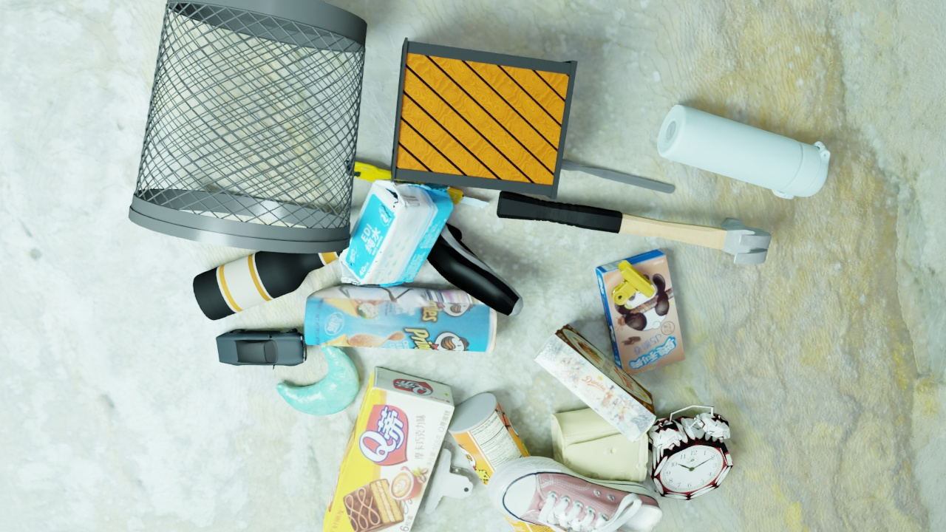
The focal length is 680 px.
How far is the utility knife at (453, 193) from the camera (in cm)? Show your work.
Edges: (353, 168), (489, 205)
Real size across the line of sight ≈ 16.9 cm
Apparent size = sqrt((489 - 353)^2 + (205 - 168)^2) = 141 px
Depth = focal length * real size / apparent size = 680 * 16.9 / 141 = 81.5 cm
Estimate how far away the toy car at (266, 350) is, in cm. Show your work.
Edges: (217, 347), (306, 347)
Real size across the line of sight ≈ 10.9 cm
Apparent size = 306 - 217 = 89 px
Depth = focal length * real size / apparent size = 680 * 10.9 / 89 = 83.3 cm
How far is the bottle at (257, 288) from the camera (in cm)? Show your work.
Edges: (198, 304), (338, 253)
Real size across the line of sight ≈ 17.7 cm
Apparent size = sqrt((338 - 198)^2 + (304 - 253)^2) = 149 px
Depth = focal length * real size / apparent size = 680 * 17.7 / 149 = 80.8 cm
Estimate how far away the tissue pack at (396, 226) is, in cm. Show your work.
Edges: (419, 184), (375, 285)
Real size across the line of sight ≈ 12.5 cm
Apparent size = sqrt((419 - 375)^2 + (285 - 184)^2) = 110 px
Depth = focal length * real size / apparent size = 680 * 12.5 / 110 = 77.3 cm
